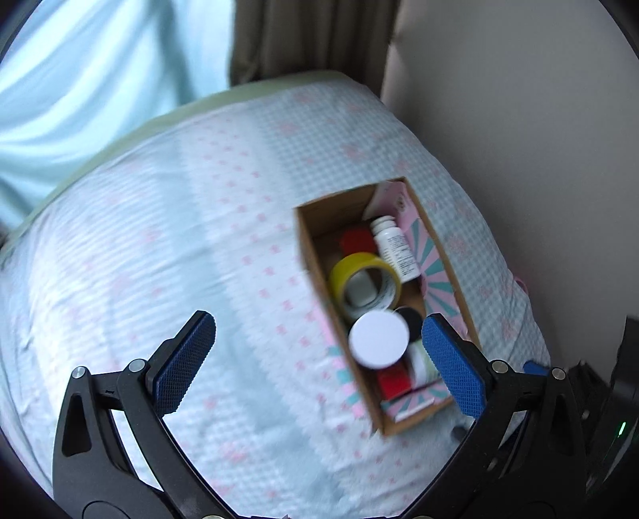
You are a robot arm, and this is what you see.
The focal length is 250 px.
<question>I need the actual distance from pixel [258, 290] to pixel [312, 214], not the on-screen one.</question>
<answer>143 mm</answer>
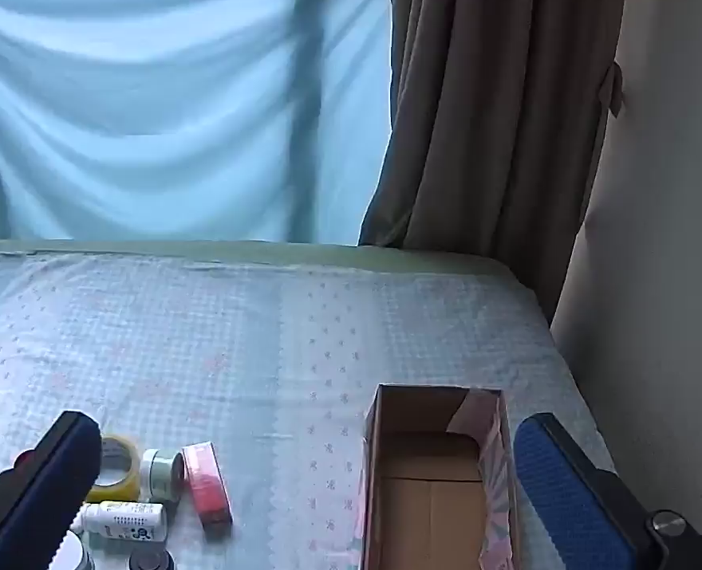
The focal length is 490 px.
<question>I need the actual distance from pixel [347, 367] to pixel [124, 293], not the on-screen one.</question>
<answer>456 mm</answer>
